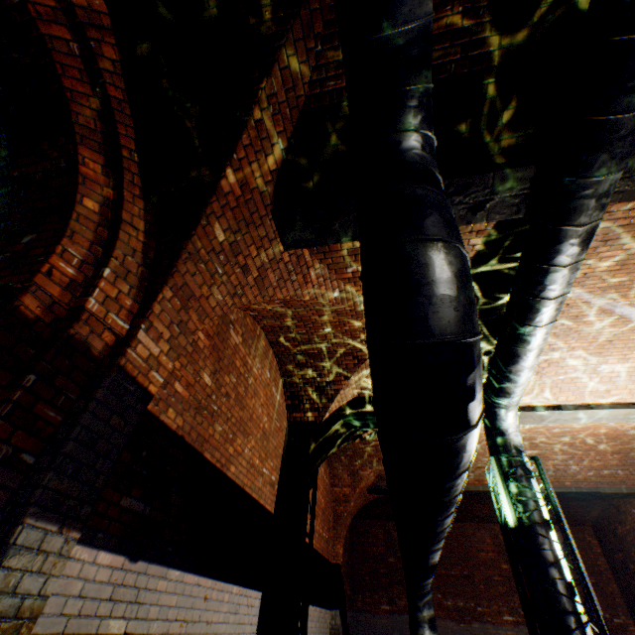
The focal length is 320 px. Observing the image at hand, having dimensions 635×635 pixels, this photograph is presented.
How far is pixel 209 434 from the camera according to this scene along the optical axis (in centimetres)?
387

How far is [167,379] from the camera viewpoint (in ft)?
10.6

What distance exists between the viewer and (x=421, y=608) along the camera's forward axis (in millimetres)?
7773

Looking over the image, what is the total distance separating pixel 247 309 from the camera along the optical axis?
502 cm

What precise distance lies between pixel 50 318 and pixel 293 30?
3.03 metres

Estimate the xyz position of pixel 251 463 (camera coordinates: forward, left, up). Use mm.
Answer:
(4887, 1016, -2252)

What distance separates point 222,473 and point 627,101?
537 cm

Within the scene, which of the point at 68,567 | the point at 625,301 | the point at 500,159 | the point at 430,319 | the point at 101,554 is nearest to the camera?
the point at 430,319

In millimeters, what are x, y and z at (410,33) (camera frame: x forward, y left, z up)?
(2000, -584, 1791)

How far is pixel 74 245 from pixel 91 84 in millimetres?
1443

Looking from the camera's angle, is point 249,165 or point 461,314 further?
point 249,165

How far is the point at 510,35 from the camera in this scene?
2.67 metres

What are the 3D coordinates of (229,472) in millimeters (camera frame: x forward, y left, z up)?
(4234, 1171, -2071)

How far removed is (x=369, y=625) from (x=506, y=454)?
10.9 m

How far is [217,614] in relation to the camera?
3.67 meters

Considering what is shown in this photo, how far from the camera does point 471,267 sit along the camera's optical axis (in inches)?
171

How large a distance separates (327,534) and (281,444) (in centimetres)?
500

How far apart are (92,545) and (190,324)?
185 centimetres

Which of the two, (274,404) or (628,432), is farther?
(628,432)

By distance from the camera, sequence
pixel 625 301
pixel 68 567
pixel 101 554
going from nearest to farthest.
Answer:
1. pixel 68 567
2. pixel 101 554
3. pixel 625 301

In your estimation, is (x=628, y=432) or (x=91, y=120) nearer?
(x=91, y=120)

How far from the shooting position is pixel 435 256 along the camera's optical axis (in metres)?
1.64

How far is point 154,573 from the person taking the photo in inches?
111
